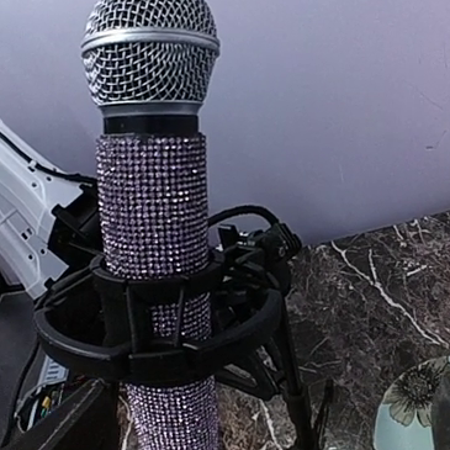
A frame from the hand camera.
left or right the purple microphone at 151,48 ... left
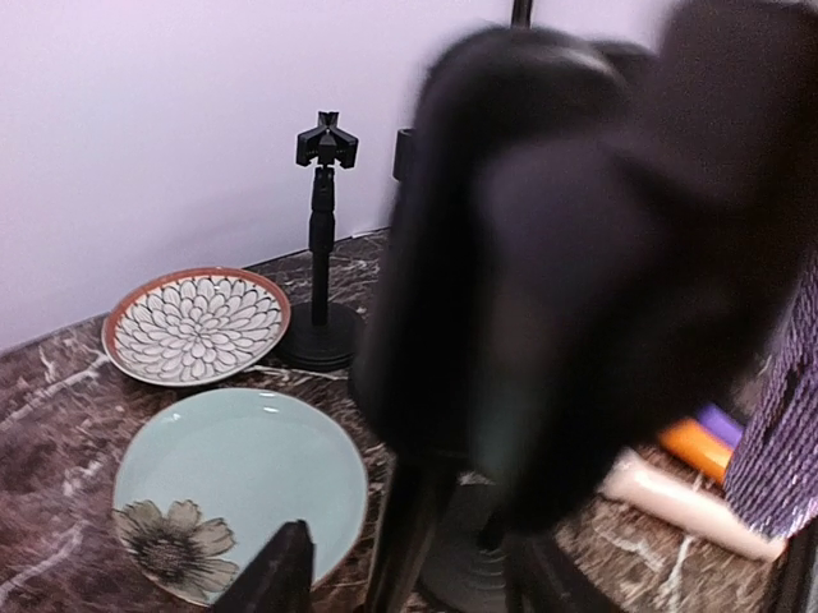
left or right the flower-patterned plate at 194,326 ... left
